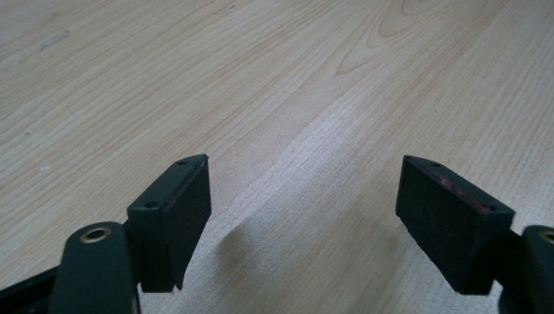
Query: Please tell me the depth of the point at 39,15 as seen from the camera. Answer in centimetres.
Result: I'd estimate 22.8 centimetres.
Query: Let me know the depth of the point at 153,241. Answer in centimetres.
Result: It's roughly 6.7 centimetres from the lens.
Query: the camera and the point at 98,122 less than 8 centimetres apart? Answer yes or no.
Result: no
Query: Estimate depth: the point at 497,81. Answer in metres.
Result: Estimated at 0.152 metres.
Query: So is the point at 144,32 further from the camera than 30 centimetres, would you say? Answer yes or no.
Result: no
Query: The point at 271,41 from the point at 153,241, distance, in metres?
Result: approx 0.155 metres
